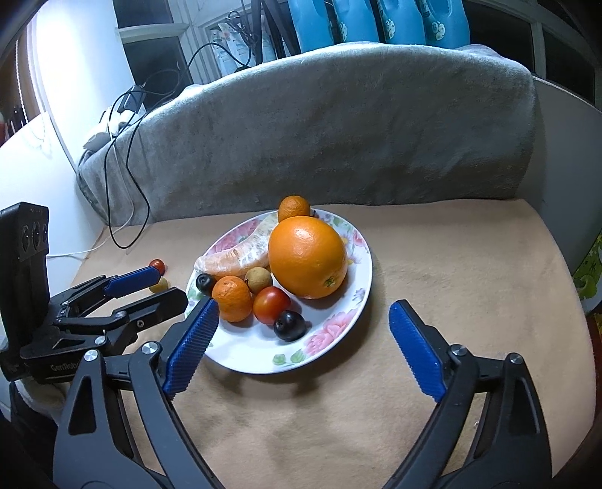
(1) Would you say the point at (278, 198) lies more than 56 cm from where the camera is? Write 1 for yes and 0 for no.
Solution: 0
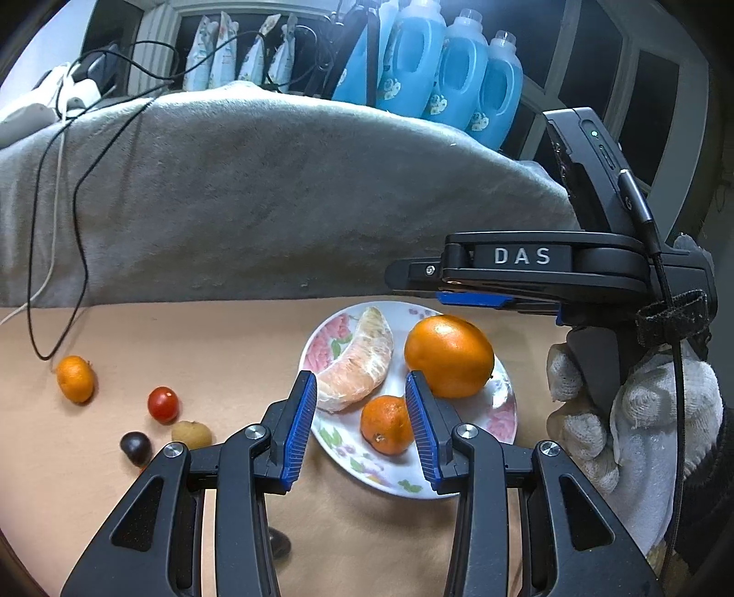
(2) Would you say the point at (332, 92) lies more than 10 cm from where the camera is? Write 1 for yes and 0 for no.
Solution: 1
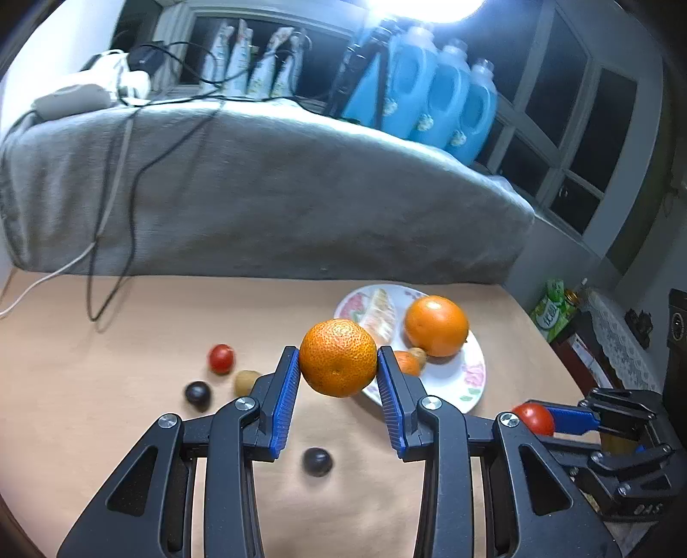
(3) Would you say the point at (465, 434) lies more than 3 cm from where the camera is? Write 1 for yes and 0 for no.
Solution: 1
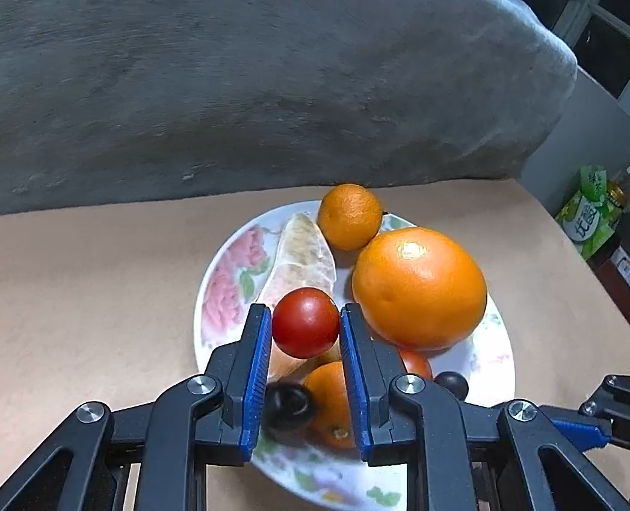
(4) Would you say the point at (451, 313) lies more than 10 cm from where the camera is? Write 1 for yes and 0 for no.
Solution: 1
